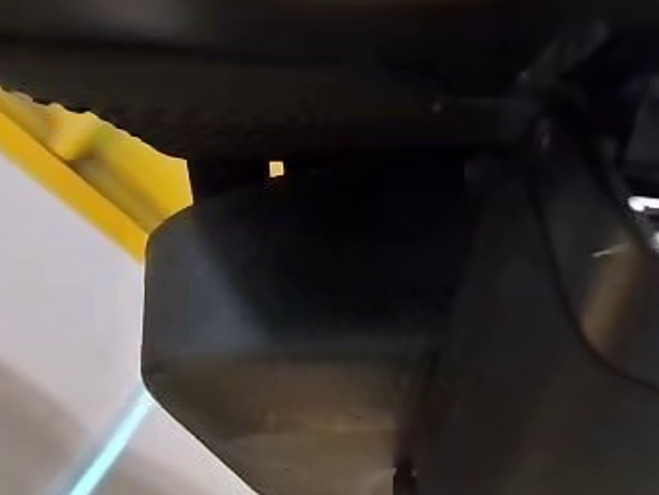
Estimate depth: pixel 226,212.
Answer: ~9.4cm
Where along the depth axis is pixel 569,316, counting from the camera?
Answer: ~5.7cm
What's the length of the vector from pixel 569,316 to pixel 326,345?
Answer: ~3.7cm
